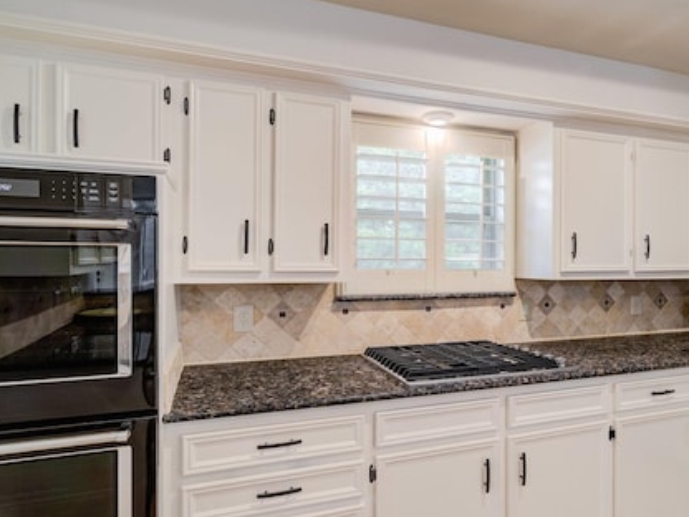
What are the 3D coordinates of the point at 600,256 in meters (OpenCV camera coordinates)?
(1.45, -0.01, 2.58)

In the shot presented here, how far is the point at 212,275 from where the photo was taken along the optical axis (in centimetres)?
200

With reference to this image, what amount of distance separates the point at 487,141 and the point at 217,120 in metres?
1.57

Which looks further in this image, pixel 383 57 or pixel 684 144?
pixel 684 144

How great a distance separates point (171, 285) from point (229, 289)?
0.44m

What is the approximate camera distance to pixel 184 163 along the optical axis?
197 centimetres

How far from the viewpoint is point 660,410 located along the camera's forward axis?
2195 millimetres

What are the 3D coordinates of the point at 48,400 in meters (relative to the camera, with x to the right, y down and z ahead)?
(-0.85, 0.41, 1.46)

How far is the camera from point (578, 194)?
8.37 ft

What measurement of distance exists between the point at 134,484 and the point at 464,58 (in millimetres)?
2315

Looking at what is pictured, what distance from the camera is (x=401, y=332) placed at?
8.50 feet

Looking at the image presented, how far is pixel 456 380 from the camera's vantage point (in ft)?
6.28

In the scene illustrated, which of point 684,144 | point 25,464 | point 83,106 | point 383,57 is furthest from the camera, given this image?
point 684,144

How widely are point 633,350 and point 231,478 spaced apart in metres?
2.17

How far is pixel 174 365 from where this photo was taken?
76.3 inches

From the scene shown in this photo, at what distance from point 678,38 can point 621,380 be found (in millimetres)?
1814

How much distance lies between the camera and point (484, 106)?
2434mm

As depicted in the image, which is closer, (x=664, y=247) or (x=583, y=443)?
(x=583, y=443)

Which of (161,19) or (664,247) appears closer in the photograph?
(161,19)

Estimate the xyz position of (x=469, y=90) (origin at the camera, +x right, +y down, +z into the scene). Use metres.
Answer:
(0.61, -0.81, 2.27)

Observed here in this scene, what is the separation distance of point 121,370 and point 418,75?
1826 mm

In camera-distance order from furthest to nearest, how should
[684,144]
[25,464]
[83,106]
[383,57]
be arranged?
[684,144] > [383,57] > [83,106] > [25,464]

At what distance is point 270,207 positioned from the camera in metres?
2.07
